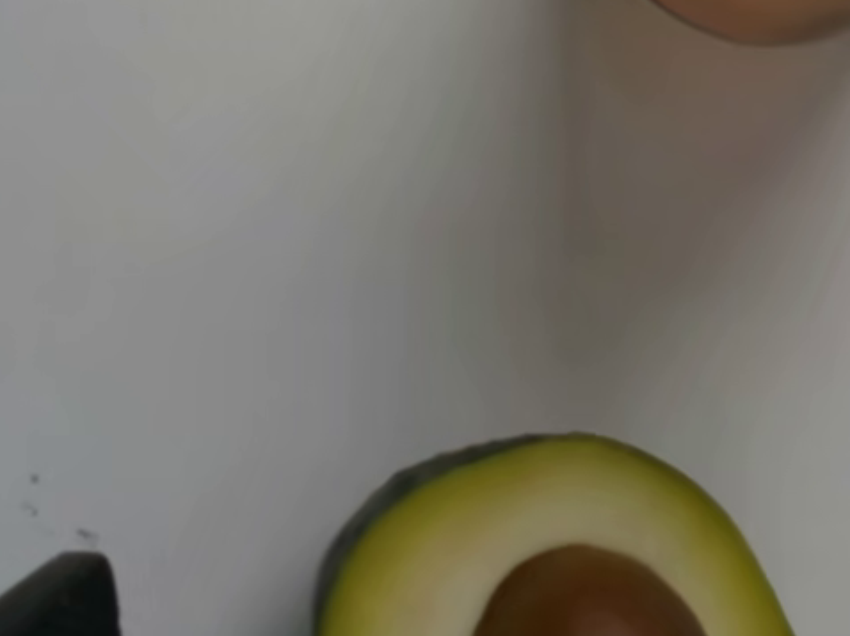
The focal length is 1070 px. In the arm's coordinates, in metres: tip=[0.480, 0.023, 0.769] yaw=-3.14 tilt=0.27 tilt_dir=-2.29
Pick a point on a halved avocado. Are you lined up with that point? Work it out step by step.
Halved avocado: pixel (564, 580)
Where the gripper would land: (534, 547)
Gap right in the image: about 0.003 m
Gap up in the image: about -0.004 m
Image right, in the arm's axes = (cos(yaw), sin(yaw)) = (cos(-3.14), sin(-3.14)) = (-1.000, -0.002)
Image up, in the arm's axes = (-sin(yaw), cos(yaw)) = (0.002, -1.000)
Move = gap right * image right + gap up * image up = 0.003 * (-1.000, -0.002) + (-0.004) * (0.002, -1.000) = (-0.003, 0.004) m
New position = tip + move = (0.480, 0.023) + (-0.003, 0.004) = (0.477, 0.027) m
Length of the move = sqrt((-0.003)^2 + 0.004^2) = 0.005 m
Lined up (within 0.02 m)? 0.005 < 0.02, so yes
